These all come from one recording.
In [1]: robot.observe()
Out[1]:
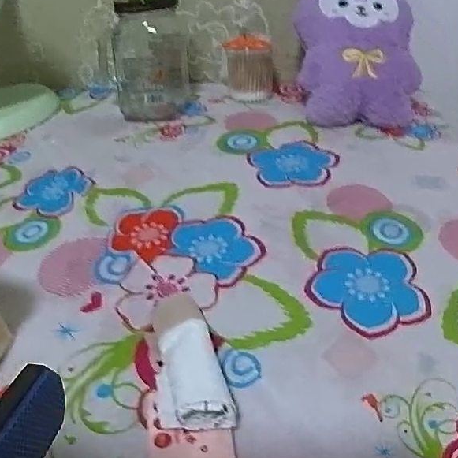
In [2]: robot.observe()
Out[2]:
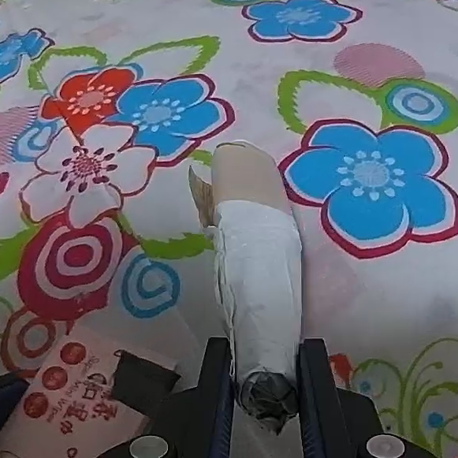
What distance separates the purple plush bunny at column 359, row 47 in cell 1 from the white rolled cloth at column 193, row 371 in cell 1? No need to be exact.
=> 395 millimetres.
